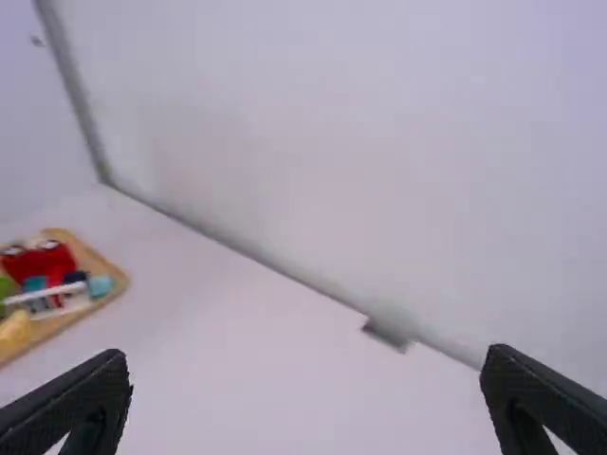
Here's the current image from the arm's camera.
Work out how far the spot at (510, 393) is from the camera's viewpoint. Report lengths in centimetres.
Around 8.2 centimetres.
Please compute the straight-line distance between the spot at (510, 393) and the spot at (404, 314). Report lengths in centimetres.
Around 45.6 centimetres.
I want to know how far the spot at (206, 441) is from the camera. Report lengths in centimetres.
Around 38.9 centimetres.
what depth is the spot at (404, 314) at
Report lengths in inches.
Around 20.5 inches.
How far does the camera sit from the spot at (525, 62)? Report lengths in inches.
Around 12.1 inches.
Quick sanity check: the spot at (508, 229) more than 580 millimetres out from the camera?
No.
